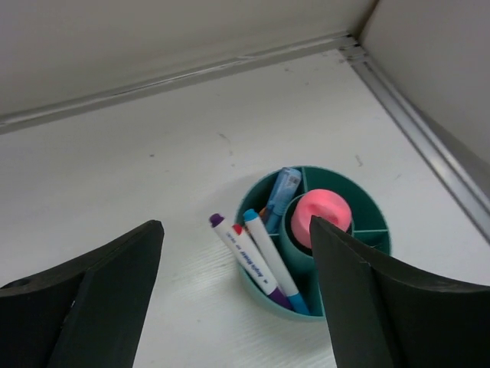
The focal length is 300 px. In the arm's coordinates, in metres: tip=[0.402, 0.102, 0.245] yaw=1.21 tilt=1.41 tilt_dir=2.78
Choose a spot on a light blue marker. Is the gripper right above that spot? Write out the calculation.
Light blue marker: pixel (282, 193)
Going straight down, the gripper lands at: (243, 305)
Error right in the image ≈ 0.041 m
Error up in the image ≈ 0.089 m
Image right, in the arm's axes = (cos(yaw), sin(yaw)) = (cos(1.21), sin(1.21)) = (0.353, 0.936)
Image up, in the arm's axes = (-sin(yaw), cos(yaw)) = (-0.936, 0.353)
Move = error right · image right + error up · image up = 0.041 · (0.353, 0.936) + 0.089 · (-0.936, 0.353) = (-0.069, 0.070) m
Goal = tip + move = (0.402, 0.102) + (-0.069, 0.070) = (0.333, 0.172) m
Distance to move = √((-0.069)² + 0.070²) = 0.098 m
Lined up (within 0.02 m)? 0.098 ≥ 0.02, so no
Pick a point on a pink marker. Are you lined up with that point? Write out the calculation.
Pink marker: pixel (308, 208)
Going straight down, the gripper lands at: (243, 305)
Error right in the image ≈ 0.052 m
Error up in the image ≈ 0.042 m
Image right, in the arm's axes = (cos(yaw), sin(yaw)) = (cos(1.21), sin(1.21)) = (0.353, 0.936)
Image up, in the arm's axes = (-sin(yaw), cos(yaw)) = (-0.936, 0.353)
Move = error right · image right + error up · image up = 0.052 · (0.353, 0.936) + 0.042 · (-0.936, 0.353) = (-0.021, 0.063) m
Goal = tip + move = (0.402, 0.102) + (-0.021, 0.063) = (0.381, 0.165) m
Distance to move = √((-0.021)² + 0.063²) = 0.066 m
Lined up (within 0.02 m)? 0.066 ≥ 0.02, so no
